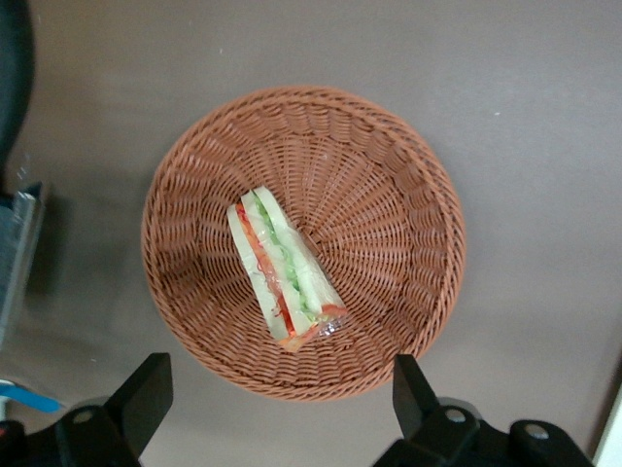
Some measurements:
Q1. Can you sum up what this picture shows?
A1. A sandwich in clear wrapping lies in a round reddish-brown wicker basket on a grey surface, with black gripper fingers at the bottom edge.

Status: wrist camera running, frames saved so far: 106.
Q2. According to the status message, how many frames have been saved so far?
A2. So far, 106 frames have been saved.

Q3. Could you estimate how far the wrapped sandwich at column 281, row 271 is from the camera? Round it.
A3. Roughly 30 cm

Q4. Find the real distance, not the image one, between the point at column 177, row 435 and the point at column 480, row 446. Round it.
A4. Roughly 46 cm

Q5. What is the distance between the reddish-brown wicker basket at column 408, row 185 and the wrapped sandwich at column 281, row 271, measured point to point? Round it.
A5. Roughly 14 cm

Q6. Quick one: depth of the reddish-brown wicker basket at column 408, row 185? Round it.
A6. Roughly 34 cm

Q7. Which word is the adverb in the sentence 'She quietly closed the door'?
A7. Quietly

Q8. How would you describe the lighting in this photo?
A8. The lighting is fairly soft and even, with a slightly dull look.

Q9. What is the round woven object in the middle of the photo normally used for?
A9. It is normally used for holding or serving things such as bread or fruit.

